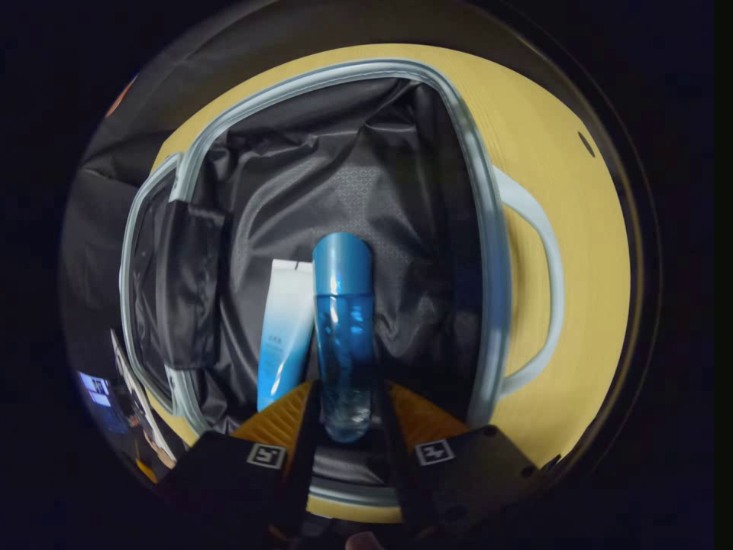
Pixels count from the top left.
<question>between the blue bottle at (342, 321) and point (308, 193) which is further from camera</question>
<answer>Looks like point (308, 193).</answer>
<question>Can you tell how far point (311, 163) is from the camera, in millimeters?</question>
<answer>That's 193mm.</answer>
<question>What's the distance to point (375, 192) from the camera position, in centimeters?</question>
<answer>About 17.8cm.</answer>
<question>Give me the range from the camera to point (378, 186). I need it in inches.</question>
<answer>7.0in or so.</answer>
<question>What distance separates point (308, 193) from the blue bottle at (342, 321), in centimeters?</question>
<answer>Roughly 12.2cm.</answer>
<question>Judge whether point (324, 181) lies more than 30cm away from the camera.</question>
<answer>Nope.</answer>
